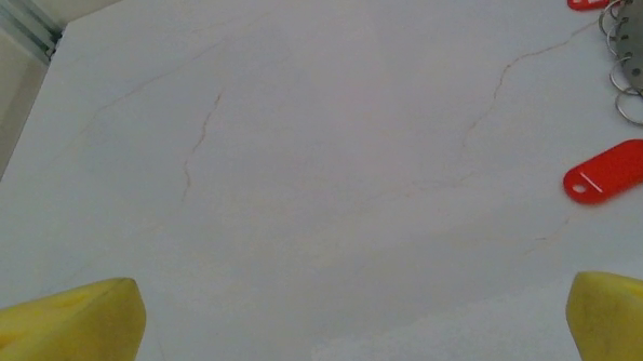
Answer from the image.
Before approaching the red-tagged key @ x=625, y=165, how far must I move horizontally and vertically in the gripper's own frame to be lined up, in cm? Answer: right: 12.9 centimeters, down: 2.6 centimeters
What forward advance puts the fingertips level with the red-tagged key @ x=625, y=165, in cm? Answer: 10.5 centimeters
